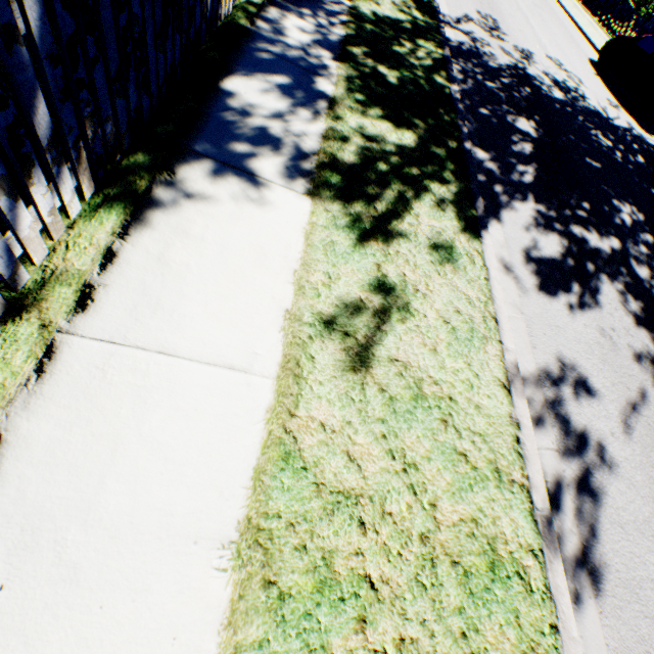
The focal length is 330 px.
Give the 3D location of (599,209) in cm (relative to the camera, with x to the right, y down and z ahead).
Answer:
(467, -201, 561)

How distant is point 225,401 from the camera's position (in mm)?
1877

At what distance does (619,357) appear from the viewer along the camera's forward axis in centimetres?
373

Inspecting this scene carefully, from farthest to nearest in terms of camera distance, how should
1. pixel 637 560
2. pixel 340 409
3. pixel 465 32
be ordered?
1. pixel 465 32
2. pixel 637 560
3. pixel 340 409

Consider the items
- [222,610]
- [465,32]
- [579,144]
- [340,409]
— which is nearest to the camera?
[222,610]

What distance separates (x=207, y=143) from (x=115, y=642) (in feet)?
10.5

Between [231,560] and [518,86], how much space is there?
10008 mm

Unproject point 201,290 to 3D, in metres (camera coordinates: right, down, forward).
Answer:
(-0.82, -0.24, 2.15)

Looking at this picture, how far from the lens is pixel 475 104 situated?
5.90 metres

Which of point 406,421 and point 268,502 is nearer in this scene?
point 268,502

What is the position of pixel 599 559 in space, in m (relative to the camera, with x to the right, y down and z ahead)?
(2.00, 1.71, 2.40)

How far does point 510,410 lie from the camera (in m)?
2.61

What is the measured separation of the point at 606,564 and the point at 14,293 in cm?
431

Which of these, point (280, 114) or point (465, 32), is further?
point (465, 32)

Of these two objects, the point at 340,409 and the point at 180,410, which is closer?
the point at 180,410

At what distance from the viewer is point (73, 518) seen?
4.67 feet

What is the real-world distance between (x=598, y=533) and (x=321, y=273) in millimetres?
2919

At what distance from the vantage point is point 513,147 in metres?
5.57

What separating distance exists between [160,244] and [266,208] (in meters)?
0.90

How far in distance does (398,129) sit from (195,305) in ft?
11.8

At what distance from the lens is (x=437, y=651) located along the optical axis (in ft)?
5.48

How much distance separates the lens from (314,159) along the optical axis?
3.24 m

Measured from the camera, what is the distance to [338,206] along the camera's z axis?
303 centimetres
